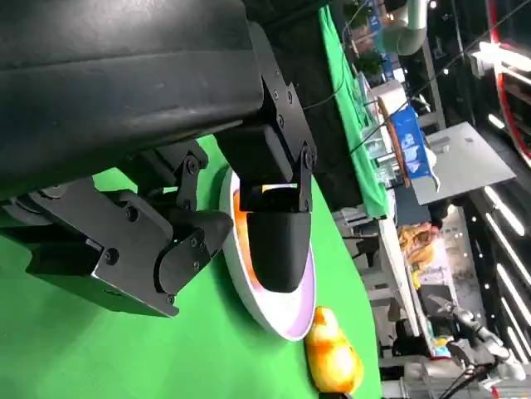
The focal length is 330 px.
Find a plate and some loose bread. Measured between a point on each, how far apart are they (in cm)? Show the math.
Plate: pixel (282, 312), depth ≈ 33.8 cm
Loose bread: pixel (332, 358), depth ≈ 36.7 cm
Offset in the image plane ≈ 8.6 cm
Depth offset = 36.7 - 33.8 = 2.9 cm
Distance = √(offset in the image plane² + depth offset²) = √(8.6² + 2.9²) = 9.1 cm
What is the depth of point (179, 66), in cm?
7.1
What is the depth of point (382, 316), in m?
3.60
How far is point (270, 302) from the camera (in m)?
0.32
